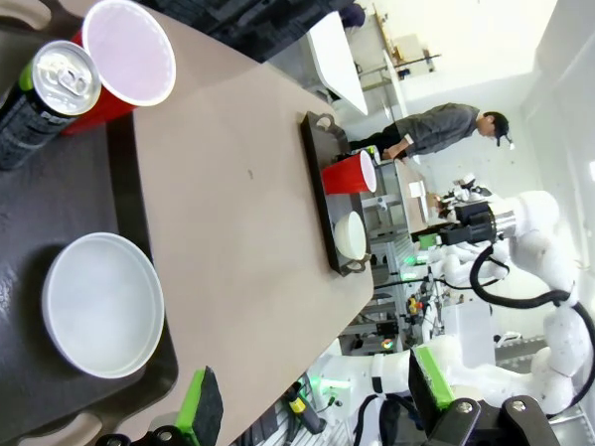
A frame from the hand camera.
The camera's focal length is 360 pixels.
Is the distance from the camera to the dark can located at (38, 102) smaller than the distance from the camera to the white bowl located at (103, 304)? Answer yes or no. Yes
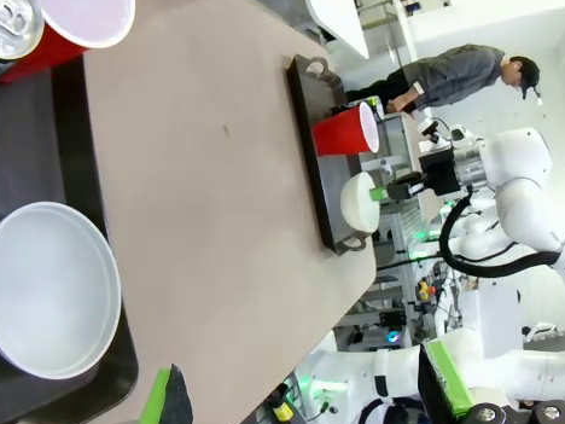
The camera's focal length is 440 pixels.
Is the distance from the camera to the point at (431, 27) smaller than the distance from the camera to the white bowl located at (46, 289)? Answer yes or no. No
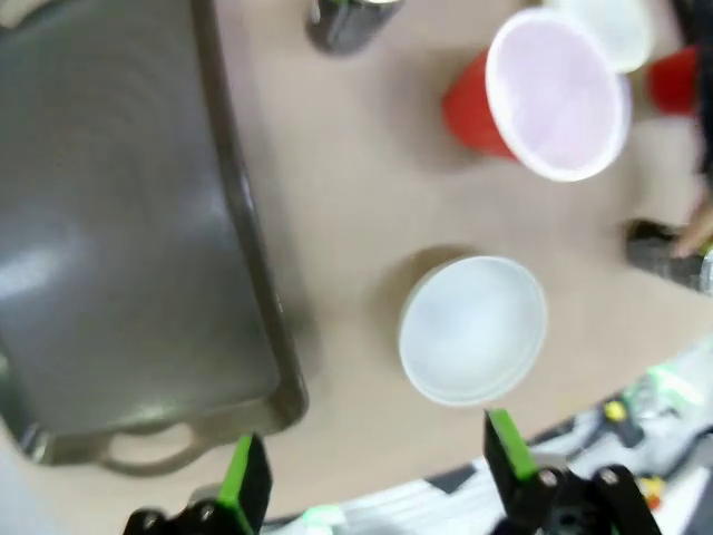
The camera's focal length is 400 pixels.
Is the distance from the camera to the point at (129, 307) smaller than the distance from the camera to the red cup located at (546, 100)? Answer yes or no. No
